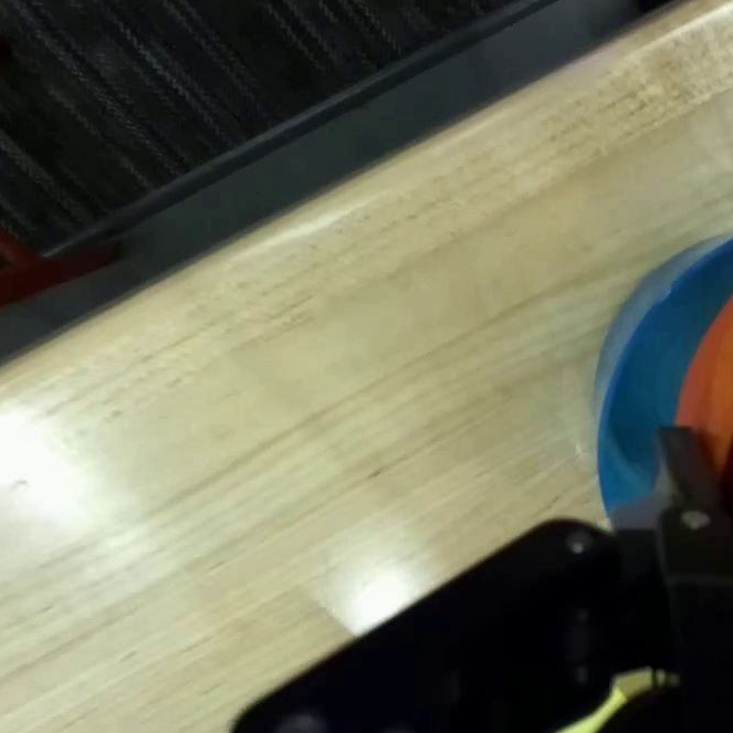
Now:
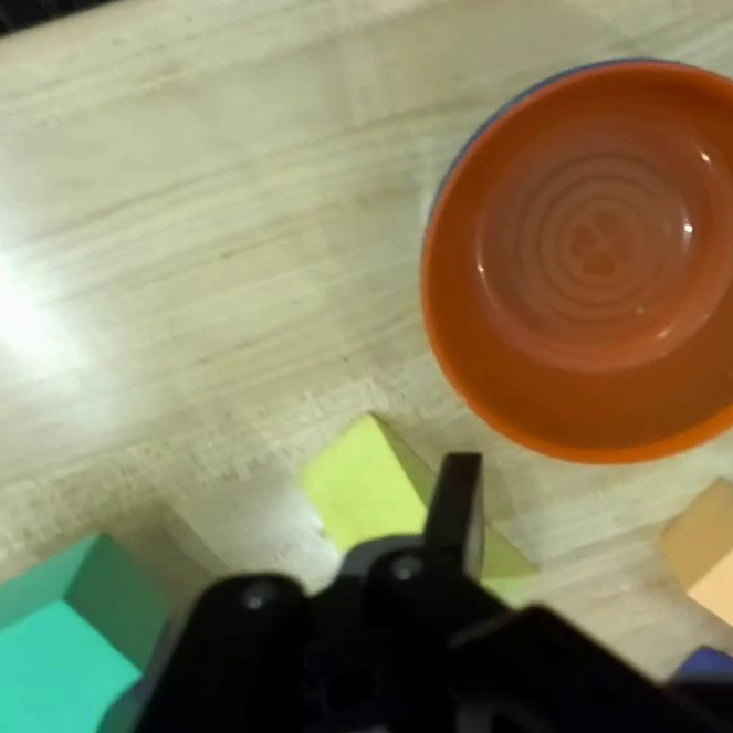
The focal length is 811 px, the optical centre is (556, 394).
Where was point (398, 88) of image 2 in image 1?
[530, 272]
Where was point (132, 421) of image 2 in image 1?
[293, 663]
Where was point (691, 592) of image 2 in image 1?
out of view
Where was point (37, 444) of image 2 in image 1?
[198, 708]
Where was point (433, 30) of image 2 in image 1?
[559, 208]
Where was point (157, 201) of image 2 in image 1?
[299, 435]
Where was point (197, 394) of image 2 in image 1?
[357, 620]
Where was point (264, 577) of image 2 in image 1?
on the gripper
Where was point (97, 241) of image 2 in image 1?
[242, 488]
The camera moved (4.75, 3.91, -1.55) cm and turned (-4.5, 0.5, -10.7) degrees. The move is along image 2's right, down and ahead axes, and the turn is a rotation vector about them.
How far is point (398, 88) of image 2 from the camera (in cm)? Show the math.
Match in image 1: (530, 272)
Lens distortion: small
Without the rotation = (530, 272) rotated by (4.5, -0.5, 10.7) degrees = (552, 203)
Shift in x = 552 - 398 = 154 px
Pixels from centre = 552 - 556 = -4 px
Depth = (focal length · move right - pixels from centre · move ahead) / shift = (811 · 4.75 - (-4) · (-1.55)) / 154 = (3852.25 - 6.2) / 154 = 3846.05 / 154 = 25.0 cm
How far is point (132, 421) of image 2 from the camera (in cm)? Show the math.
Match in image 1: (293, 663)
Lens distortion: small
Without the rotation = (293, 663) rotated by (4.5, -0.5, 10.7) degrees = (252, 542)
Shift in y = 542 - 421 = 121 px
Pixels from centre = 542 - 394 = 148 px
Depth = (focal length · move down - pixels from centre · move ahead) / shift = (811 · 3.91 - 148 · (-1.55)) / 121 = (3171.01 - (-229.4)) / 121 = 3400.41 / 121 = 28.1 cm
